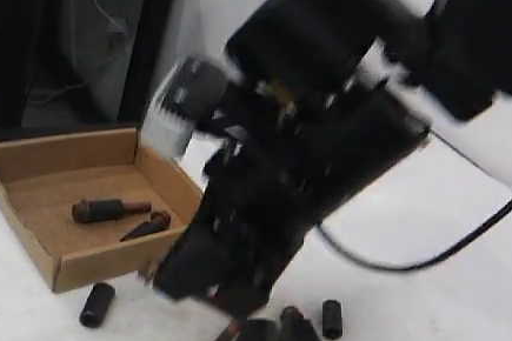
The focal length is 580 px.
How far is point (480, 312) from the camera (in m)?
0.603
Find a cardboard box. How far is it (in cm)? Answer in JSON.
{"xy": [34, 176], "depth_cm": 54.8}
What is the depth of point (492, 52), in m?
0.284
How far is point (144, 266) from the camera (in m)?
0.497
